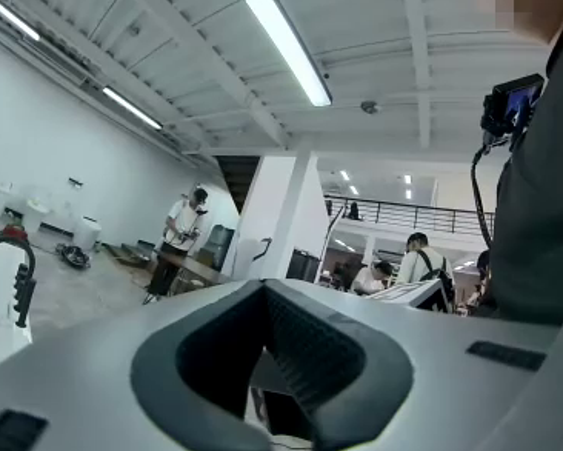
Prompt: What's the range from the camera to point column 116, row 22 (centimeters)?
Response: Approx. 167 cm

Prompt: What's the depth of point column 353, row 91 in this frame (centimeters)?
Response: Approx. 217 cm

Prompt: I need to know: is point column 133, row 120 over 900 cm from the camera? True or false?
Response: False

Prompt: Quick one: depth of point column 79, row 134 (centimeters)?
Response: Approx. 342 cm

